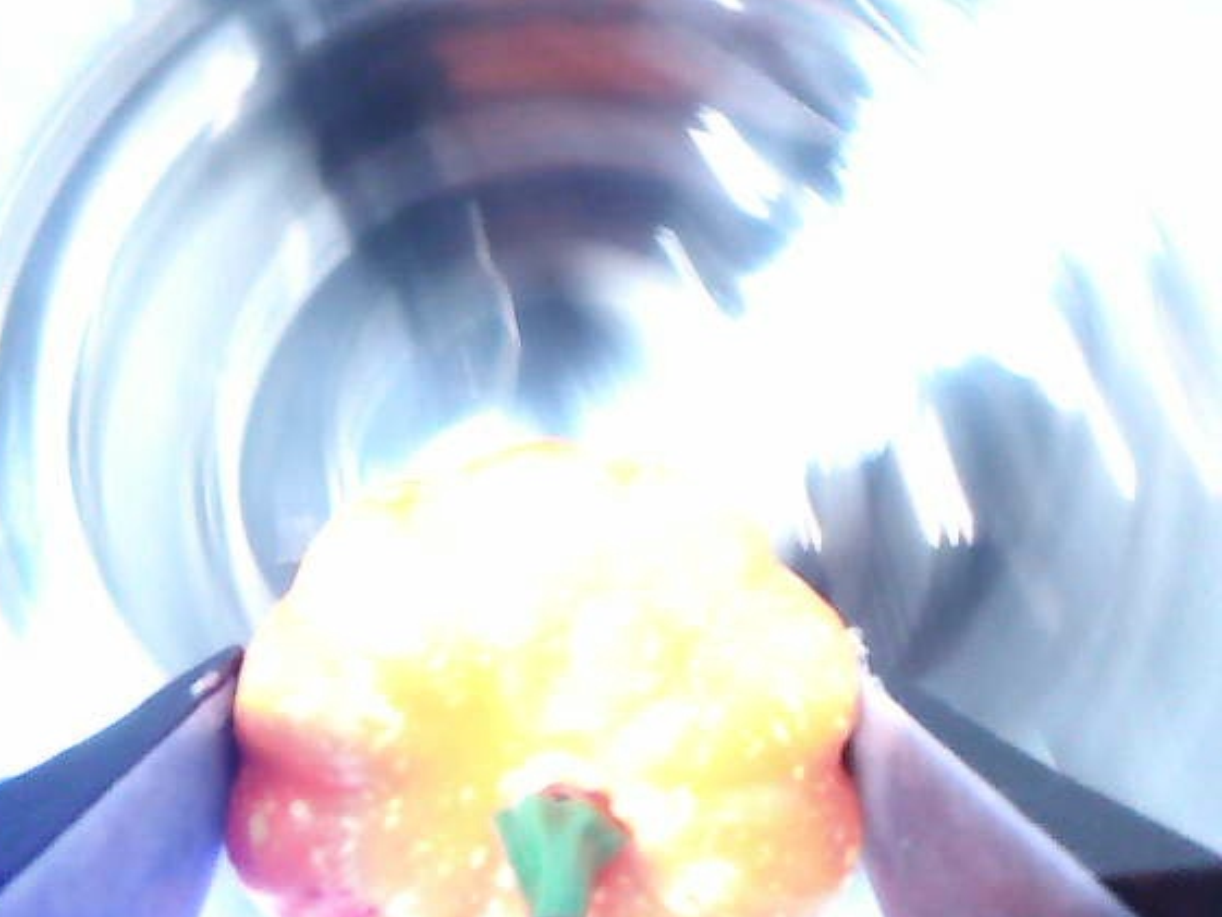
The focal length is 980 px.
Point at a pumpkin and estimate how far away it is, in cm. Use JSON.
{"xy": [547, 724], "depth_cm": 10.9}
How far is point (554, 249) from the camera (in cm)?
27.9
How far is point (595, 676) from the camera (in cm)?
10.9
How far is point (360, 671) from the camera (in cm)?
10.9
